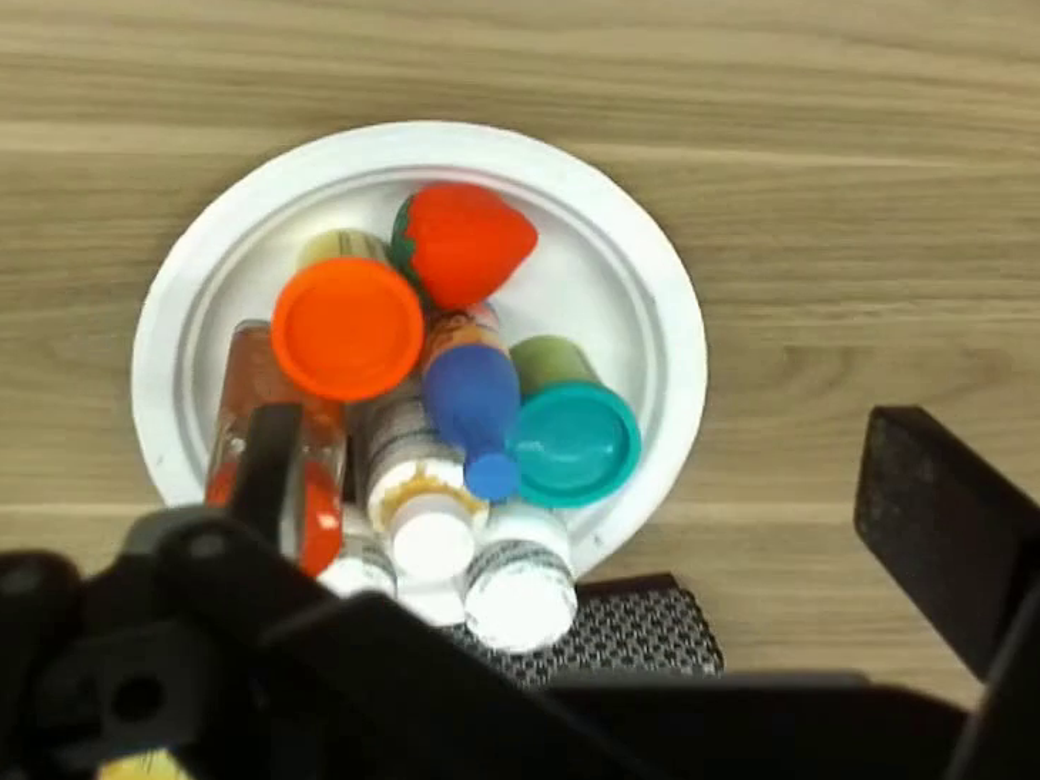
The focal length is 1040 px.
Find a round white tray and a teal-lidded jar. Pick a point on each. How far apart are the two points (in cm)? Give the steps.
Round white tray: pixel (603, 293), depth ≈ 39.7 cm
Teal-lidded jar: pixel (577, 439), depth ≈ 36.9 cm
Difference across the image ≈ 5.4 cm
Depth difference = 39.7 - 36.9 = 2.8 cm
Straight-line distance = sqrt(difference across the image^2 + depth difference^2) = sqrt(5.4^2 + 2.8^2) = 6.1 cm
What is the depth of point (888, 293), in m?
0.412
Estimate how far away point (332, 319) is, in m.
0.348
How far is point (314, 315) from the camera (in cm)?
34.7
